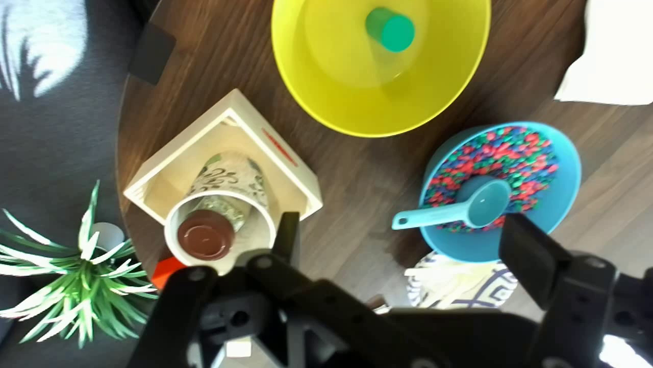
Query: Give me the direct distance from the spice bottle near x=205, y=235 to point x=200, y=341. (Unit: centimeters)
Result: It's about 22.1 cm.
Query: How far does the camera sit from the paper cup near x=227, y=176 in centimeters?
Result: Depth: 32.6 cm.
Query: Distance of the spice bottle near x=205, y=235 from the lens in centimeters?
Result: The spice bottle near x=205, y=235 sits about 29.9 cm away.
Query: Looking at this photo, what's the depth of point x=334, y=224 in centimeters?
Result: Around 46.8 cm.
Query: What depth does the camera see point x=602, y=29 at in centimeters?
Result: It's about 38.1 cm away.
